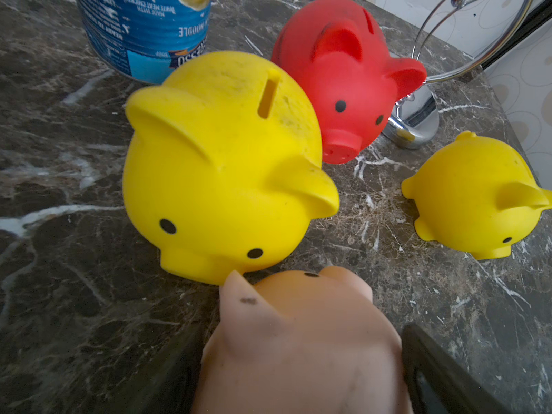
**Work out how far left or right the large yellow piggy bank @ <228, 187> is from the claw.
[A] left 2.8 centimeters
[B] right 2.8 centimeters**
[A]

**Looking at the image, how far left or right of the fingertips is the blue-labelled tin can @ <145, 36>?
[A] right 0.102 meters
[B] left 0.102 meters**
[B]

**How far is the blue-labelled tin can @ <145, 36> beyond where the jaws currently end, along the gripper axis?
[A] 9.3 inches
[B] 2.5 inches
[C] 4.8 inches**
[C]

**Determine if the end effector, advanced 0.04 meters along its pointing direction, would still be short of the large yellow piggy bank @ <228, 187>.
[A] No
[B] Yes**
[A]

